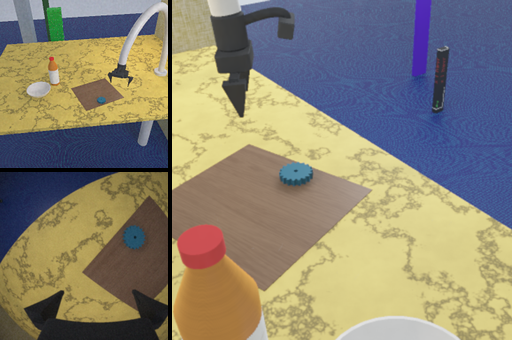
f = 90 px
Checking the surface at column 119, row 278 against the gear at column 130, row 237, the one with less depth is the gear at column 130, row 237.
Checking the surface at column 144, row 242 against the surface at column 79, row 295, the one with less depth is the surface at column 144, row 242.
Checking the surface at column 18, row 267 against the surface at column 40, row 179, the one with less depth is the surface at column 18, row 267.
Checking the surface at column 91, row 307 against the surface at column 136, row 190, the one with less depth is the surface at column 136, row 190.
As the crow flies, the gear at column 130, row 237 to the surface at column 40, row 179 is 58.2 in.
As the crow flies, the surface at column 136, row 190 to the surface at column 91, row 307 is 13.3 in.
